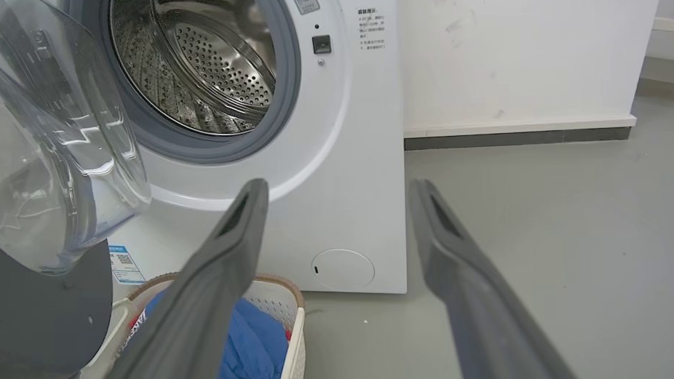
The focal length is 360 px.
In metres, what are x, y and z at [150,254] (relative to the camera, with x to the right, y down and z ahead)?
(-0.366, 0.126, 0.704)

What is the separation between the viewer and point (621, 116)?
40.12 inches

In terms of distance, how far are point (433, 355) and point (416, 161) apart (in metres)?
0.627

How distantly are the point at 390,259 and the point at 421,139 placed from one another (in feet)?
2.001

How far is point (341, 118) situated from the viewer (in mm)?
487

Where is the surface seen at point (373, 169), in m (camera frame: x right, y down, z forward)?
(0.052, -0.029, 0.522)

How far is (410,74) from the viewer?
1.025 meters

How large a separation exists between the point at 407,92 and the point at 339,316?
673 mm

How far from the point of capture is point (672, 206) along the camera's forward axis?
0.809m

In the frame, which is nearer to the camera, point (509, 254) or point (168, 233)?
point (168, 233)

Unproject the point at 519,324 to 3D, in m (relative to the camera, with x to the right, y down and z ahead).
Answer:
(0.034, 0.025, 0.067)

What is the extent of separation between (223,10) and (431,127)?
67.1 cm

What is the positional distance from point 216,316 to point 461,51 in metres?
1.047

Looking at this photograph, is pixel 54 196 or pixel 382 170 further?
pixel 382 170

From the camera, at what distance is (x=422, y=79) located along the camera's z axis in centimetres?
103.0

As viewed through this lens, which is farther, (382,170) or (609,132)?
(609,132)

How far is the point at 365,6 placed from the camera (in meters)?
0.397

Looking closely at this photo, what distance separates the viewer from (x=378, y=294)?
2.363 feet

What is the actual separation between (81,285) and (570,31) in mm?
1132

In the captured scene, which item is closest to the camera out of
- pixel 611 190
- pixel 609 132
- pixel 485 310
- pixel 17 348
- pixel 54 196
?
pixel 485 310

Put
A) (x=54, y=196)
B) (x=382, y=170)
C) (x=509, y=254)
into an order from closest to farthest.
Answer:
(x=54, y=196) → (x=382, y=170) → (x=509, y=254)

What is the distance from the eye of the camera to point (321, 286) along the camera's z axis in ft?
2.274

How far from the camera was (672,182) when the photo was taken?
2.866 feet
